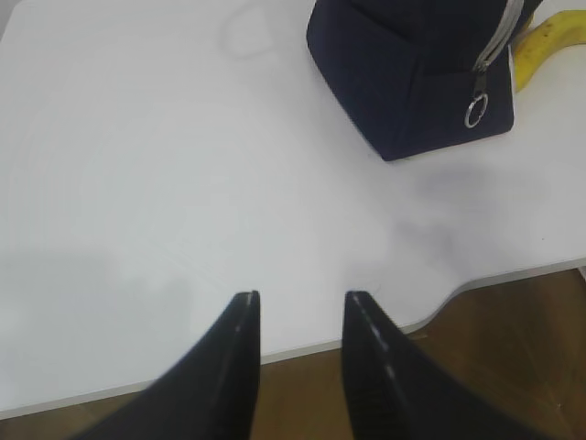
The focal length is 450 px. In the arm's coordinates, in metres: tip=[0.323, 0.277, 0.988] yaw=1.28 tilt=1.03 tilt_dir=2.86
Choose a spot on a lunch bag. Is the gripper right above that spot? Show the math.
Lunch bag: at (412, 74)
Going straight down, the gripper lands: below the picture
Error right in the picture ≈ 0.091 m
Error up in the picture ≈ 0.268 m
Picture right, in the arm's axes = (cos(yaw), sin(yaw)) = (cos(1.28), sin(1.28)) = (0.287, 0.958)
Picture up, in the arm's axes = (-sin(yaw), cos(yaw)) = (-0.958, 0.287)
Move = error right × picture right + error up × picture up = 0.091 × (0.287, 0.958) + 0.268 × (-0.958, 0.287) = (-0.231, 0.164) m
New position = tip + move = (0.323, 0.277) + (-0.231, 0.164) = (0.092, 0.441) m
Distance to move = √((-0.231)² + 0.164²) = 0.283 m
Lined up (within 0.02 m)? 0.283 ≥ 0.02, so no
